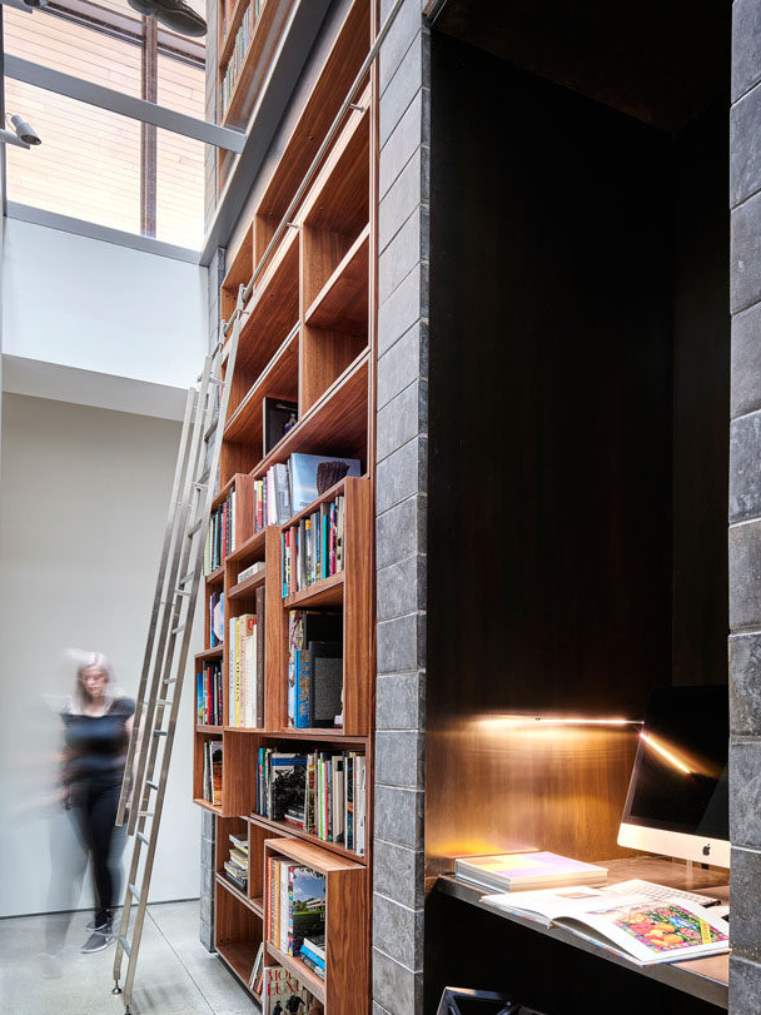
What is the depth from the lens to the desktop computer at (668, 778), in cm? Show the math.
Opposite edges: (677, 686), (676, 860)
Physical size parallel to the image plane ≈ 31.2 cm
Apparent size = √((677 - 676)² + (860 - 686)²) = 174 px
Focal length ≈ 990 px
Distance from the camera = focal length × physical size / apparent size = 990 × 31.2 / 174 = 177.5 cm
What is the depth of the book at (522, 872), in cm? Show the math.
Opposite edges: (457, 878), (606, 869)
Physical size parallel to the image plane ≈ 26.6 cm
Apparent size = √((606 - 457)² + (878 - 869)²) = 149 px
Distance from the camera = focal length × physical size / apparent size = 990 × 26.6 / 149 = 176.7 cm
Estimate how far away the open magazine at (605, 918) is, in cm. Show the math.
Opposite edges: (486, 895), (728, 952)
Physical size parallel to the image plane ≈ 35.1 cm
Apparent size = √((728 - 486)² + (952 - 895)²) = 249 px
Distance from the camera = focal length × physical size / apparent size = 990 × 35.1 / 249 = 139.6 cm
